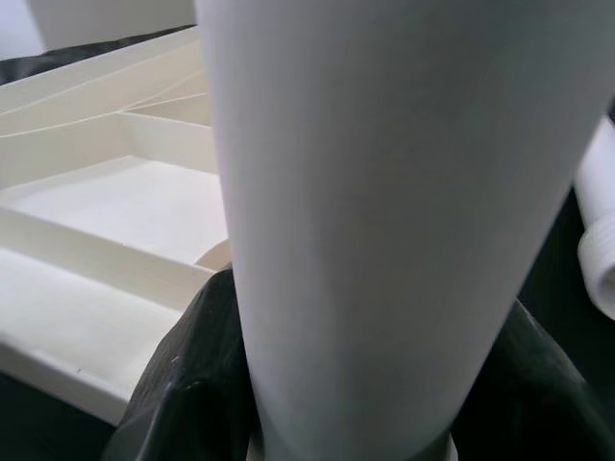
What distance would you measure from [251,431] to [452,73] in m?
0.061

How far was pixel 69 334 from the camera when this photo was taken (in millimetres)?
134

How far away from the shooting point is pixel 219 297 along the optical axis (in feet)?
0.217

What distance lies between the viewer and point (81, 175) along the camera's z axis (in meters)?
0.246

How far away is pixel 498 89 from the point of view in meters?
0.039

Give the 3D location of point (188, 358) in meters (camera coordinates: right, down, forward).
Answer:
(-0.017, 0.020, 0.056)

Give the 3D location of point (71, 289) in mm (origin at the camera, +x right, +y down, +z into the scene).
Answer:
(-96, 27, 156)

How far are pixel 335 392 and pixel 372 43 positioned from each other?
0.143ft

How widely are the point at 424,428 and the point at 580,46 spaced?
5.2cm

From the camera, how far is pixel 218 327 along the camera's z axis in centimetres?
6.1

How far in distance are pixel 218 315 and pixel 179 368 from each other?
10mm

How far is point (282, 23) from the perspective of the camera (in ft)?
0.130

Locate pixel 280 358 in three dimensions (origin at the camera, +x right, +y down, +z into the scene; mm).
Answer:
(-4, 19, 54)

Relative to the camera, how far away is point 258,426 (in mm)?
64

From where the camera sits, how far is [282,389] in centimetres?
5.6

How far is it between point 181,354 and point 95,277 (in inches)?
4.85

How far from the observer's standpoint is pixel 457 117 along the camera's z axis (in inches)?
1.59

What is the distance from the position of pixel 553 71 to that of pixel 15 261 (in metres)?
0.203
